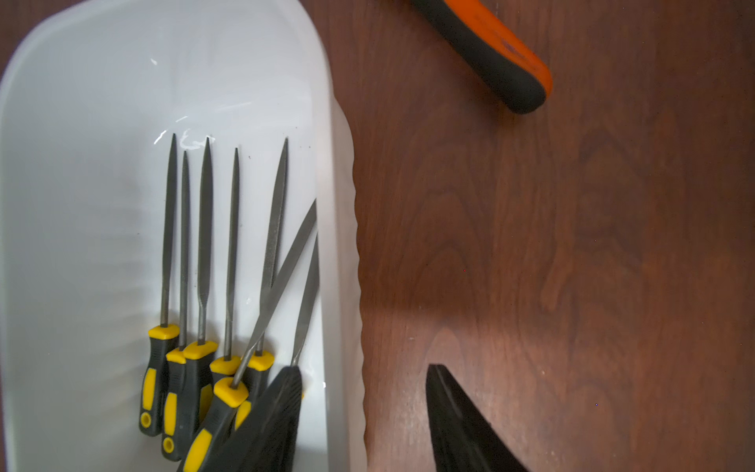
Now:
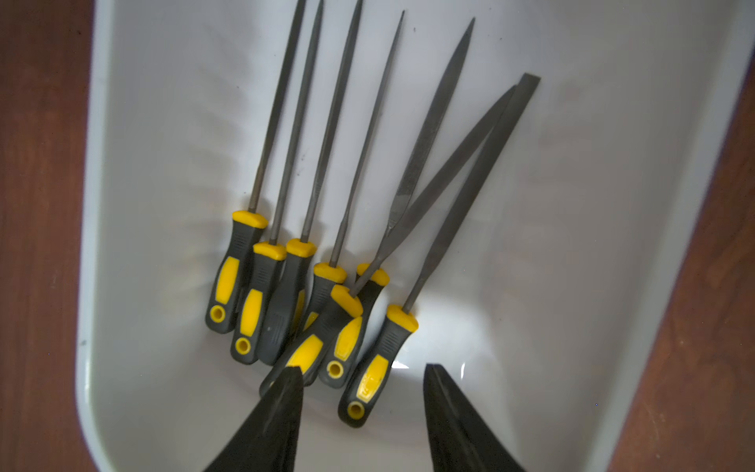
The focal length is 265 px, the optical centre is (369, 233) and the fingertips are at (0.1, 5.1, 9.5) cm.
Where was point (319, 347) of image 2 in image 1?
[208, 442]
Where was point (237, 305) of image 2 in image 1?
[160, 409]
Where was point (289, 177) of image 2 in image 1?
[186, 291]
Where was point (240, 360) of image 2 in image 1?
[168, 457]
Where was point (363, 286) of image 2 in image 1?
[243, 373]
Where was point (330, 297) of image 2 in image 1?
[213, 393]
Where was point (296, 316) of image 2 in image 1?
[205, 409]
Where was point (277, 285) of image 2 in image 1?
[183, 387]
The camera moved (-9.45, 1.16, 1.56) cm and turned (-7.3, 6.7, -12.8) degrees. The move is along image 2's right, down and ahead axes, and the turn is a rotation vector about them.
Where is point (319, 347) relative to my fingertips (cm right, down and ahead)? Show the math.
Same point in image 1: (208, 442)
Lens distortion: small
Corrected for the turn = (208, 442) rotated by (7.3, -6.7, 12.8) degrees = (138, 365)
Disparity in x = 138 - 319 = -181 px
Pixels from centre = 138 - 369 = -231 px
Depth = (focal length × move right - pixels from centre × move ahead) / disparity = (265 × (-9.45) - (-231) × 1.56) / (-181) = (-2504.25 - (-360.36)) / (-181) = -2143.89 / (-181) = 11.8 cm
Right of the camera ≈ -2.2 cm
Down from the camera ≈ 4.7 cm
From the fingertips = (right, down, depth) - fingertips = (-2.2, 4.7, 11.8) - (0.1, 5.1, 9.5) = (-2.3, -0.4, 2.3) cm
Between the fingers? no
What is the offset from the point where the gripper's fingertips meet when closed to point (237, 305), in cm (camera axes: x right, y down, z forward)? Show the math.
Same point in image 1: (160, 409)
Lens distortion: small
Corrected for the turn = (160, 409) rotated by (7.3, -6.7, 12.8) degrees = (88, 326)
Disparity in x = 88 - 237 = -149 px
Pixels from centre = 88 - 369 = -281 px
Depth = (focal length × move right - pixels from centre × move ahead) / disparity = (265 × (-9.45) - (-281) × 1.56) / (-149) = (-2504.25 - (-438.36)) / (-149) = -2065.89 / (-149) = 13.9 cm
Right of the camera ≈ -6.8 cm
Down from the camera ≈ 3.5 cm
From the fingertips = (right, down, depth) - fingertips = (-6.8, 3.5, 13.9) - (0.1, 5.1, 9.5) = (-6.9, -1.6, 4.4) cm
Between the fingers? no
